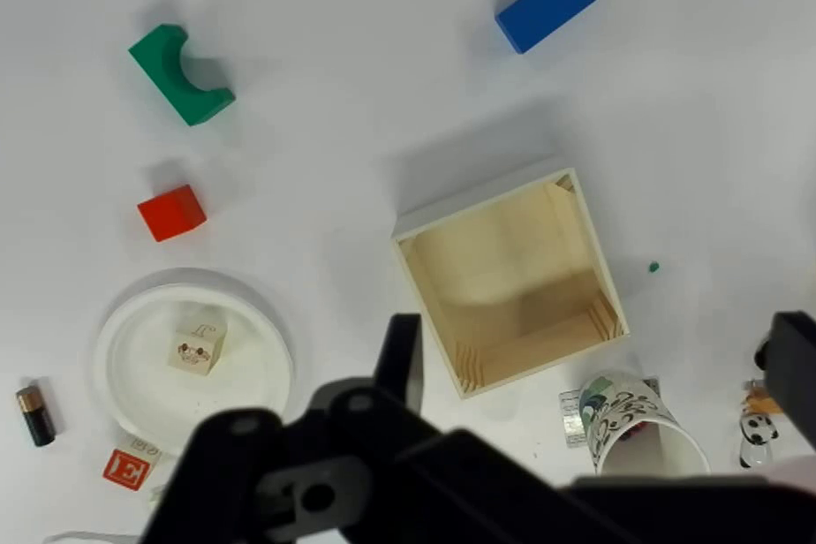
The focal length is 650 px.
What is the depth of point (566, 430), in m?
0.555
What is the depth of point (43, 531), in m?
0.574
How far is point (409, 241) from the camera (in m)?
0.487
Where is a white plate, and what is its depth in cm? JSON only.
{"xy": [160, 398], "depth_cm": 53.3}
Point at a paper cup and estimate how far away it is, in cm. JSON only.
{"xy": [638, 442], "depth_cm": 53.0}
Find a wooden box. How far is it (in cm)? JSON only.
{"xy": [497, 248], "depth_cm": 50.1}
